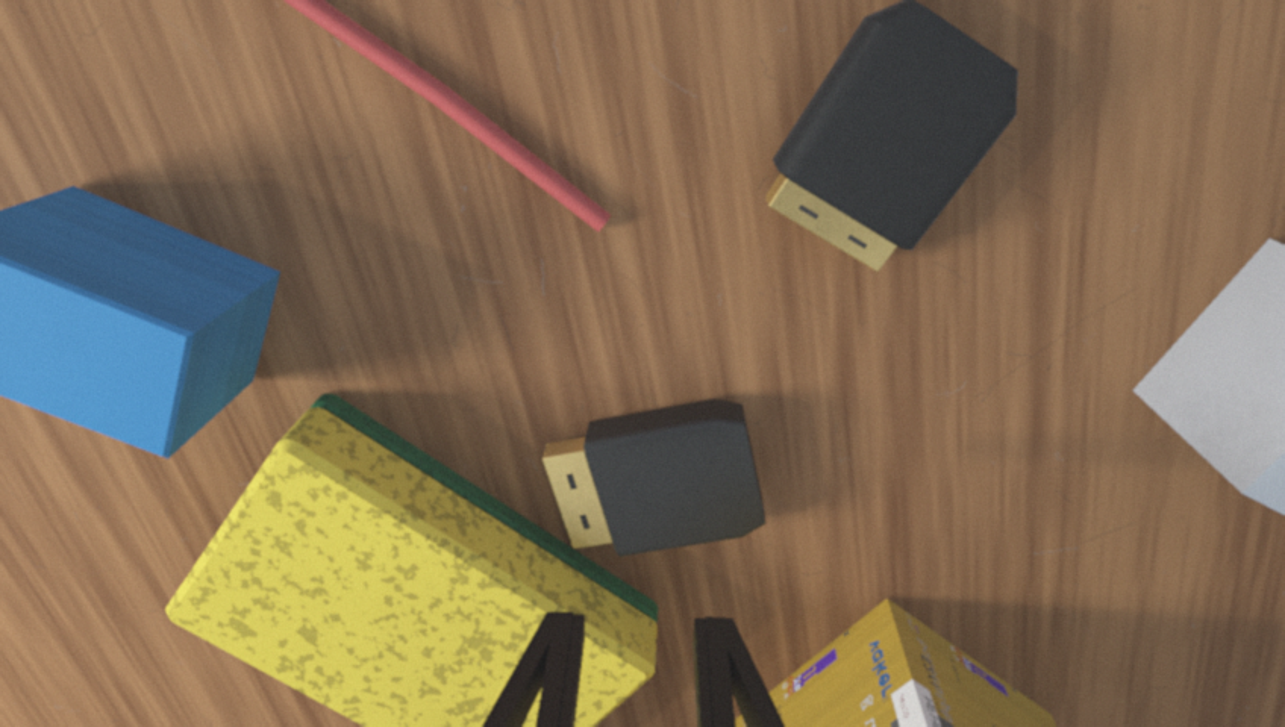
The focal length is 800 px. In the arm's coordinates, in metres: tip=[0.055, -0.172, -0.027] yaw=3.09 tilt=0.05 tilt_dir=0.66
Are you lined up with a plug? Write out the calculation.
Plug: at (658, 479)
Where the gripper would land: (652, 466)
Error right in the image ~ 0.001 m
Error up in the image ~ -0.004 m
Image right, in the arm's axes = (cos(yaw), sin(yaw)) = (cos(3.09), sin(3.09)) = (-0.999, 0.052)
Image up, in the arm's axes = (-sin(yaw), cos(yaw)) = (-0.052, -0.999)
Move = error right * image right + error up * image up = 0.001 * (-0.999, 0.052) + (-0.004) * (-0.052, -0.999) = (-0.001, 0.004) m
New position = tip + move = (0.055, -0.172) + (-0.001, 0.004) = (0.054, -0.168) m
Length of the move = sqrt((-0.001)**2 + 0.004**2) = 0.004 m
Lined up (within 0.02 m)? 0.004 < 0.02, so yes
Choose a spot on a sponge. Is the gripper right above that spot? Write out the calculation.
Sponge: at (400, 583)
Where the gripper would land: (652, 466)
Error right in the image ~ -0.057 m
Error up in the image ~ -0.029 m
Image right, in the arm's axes = (cos(yaw), sin(yaw)) = (cos(3.09), sin(3.09)) = (-0.999, 0.052)
Image up, in the arm's axes = (-sin(yaw), cos(yaw)) = (-0.052, -0.999)
Move = error right * image right + error up * image up = -0.057 * (-0.999, 0.052) + (-0.029) * (-0.052, -0.999) = (0.058, 0.026) m
New position = tip + move = (0.055, -0.172) + (0.058, 0.026) = (0.113, -0.146) m
Length of the move = sqrt(0.058**2 + 0.026**2) = 0.064 m
Lined up (within 0.02 m)? 0.064 >= 0.02, so no
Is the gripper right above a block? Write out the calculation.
Block: at (125, 320)
Where the gripper would land: (652, 466)
Error right in the image ~ -0.096 m
Error up in the image ~ 0.040 m
Image right, in the arm's axes = (cos(yaw), sin(yaw)) = (cos(3.09), sin(3.09)) = (-0.999, 0.052)
Image up, in the arm's axes = (-sin(yaw), cos(yaw)) = (-0.052, -0.999)
Move = error right * image right + error up * image up = -0.096 * (-0.999, 0.052) + 0.040 * (-0.052, -0.999) = (0.094, -0.045) m
New position = tip + move = (0.055, -0.172) + (0.094, -0.045) = (0.149, -0.217) m
Length of the move = sqrt(0.094**2 + (-0.045)**2) = 0.104 m
Lined up (within 0.02 m)? 0.104 >= 0.02, so no
